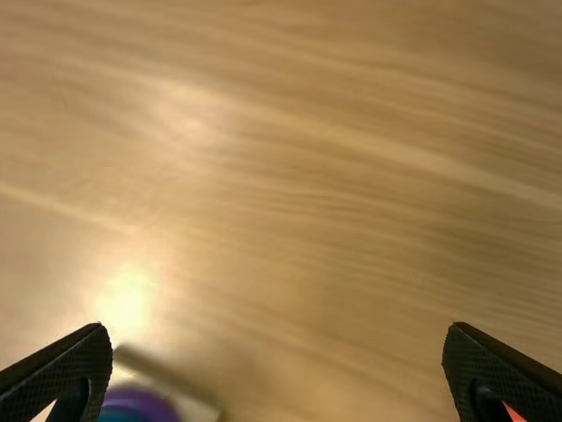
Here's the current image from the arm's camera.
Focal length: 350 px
How far away from the viewer does the surface at 84,195 sit in mm? Tell me briefly. Answer: Seen from the camera, the surface at 84,195 lies at a depth of 247 millimetres.
camera to the surface at 314,71 distance pls
[mm] Tell me briefly. Answer: The estimated depth of the surface at 314,71 from the camera is 262 millimetres.
What's the depth of the surface at 296,122 in this frame in mm? Tell me briefly. Answer: The surface at 296,122 sits 256 millimetres from the camera.
